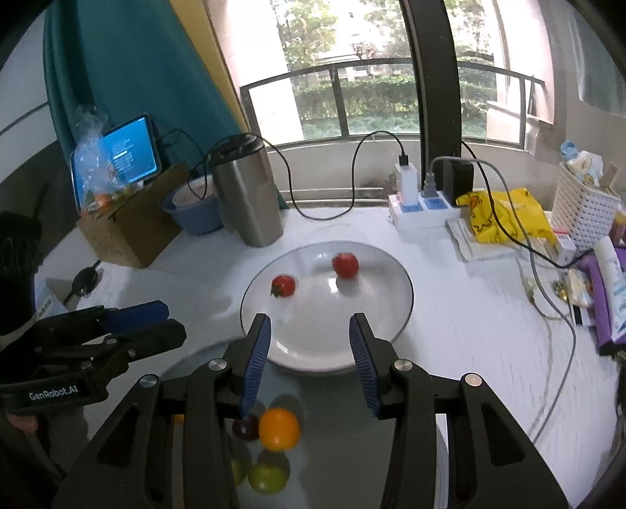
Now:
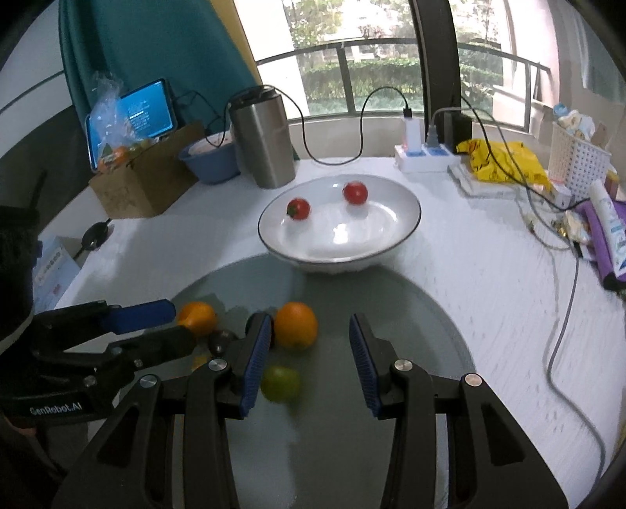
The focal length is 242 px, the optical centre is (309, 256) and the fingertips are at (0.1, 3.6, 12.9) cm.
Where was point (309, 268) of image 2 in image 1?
[293, 372]
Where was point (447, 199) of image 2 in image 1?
[444, 263]
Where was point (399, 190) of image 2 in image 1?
[392, 264]
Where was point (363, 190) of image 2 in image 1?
[354, 263]
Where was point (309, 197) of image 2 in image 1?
[295, 271]
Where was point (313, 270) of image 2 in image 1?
[297, 373]
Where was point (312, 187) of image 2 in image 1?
[299, 257]
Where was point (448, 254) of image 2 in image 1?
[441, 341]
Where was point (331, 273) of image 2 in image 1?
[315, 376]
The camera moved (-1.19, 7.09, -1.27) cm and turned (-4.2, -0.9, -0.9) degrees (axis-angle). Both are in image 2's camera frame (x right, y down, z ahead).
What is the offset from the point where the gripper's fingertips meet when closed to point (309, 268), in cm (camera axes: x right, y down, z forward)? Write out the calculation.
In image 1: (293, 372)
Lens distortion: too large to triangulate
Depth by eye: about 20.7 cm
Right of the camera = (x - centre x) * depth / focal length = (309 - 309) * 20.7 / 242 = 0.0 cm
Down from the camera = (y - centre y) * depth / focal length = (268 - 256) * 20.7 / 242 = 1.0 cm
From the fingertips = (right, down, depth) - fingertips = (0.0, 1.0, 20.7) - (0.1, 3.6, 12.9) = (-0.1, -2.6, 7.8) cm
Between the fingers? no
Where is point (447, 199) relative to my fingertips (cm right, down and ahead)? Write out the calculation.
In image 1: (444, 263)
Lens distortion: too large to triangulate
Depth by eye: about 27.9 cm
Right of the camera: about 18.5 cm
Down from the camera: about -7.6 cm
From the fingertips = (right, down, depth) - fingertips = (18.5, -7.6, 27.9) - (0.1, 3.6, 12.9) = (18.4, -11.2, 15.0) cm
Between the fingers? no
